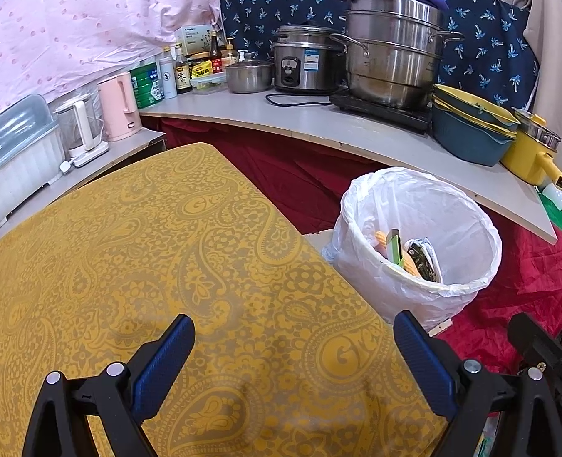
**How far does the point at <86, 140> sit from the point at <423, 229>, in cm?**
It comes to 96.1 cm.

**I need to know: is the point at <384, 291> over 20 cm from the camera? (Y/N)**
Y.

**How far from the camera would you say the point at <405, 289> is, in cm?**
Looks like 25.3 cm.

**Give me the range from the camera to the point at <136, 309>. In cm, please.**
24.2 cm or so.

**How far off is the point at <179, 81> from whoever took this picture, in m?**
About 0.940 m from the camera.

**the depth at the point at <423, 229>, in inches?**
17.3 in.

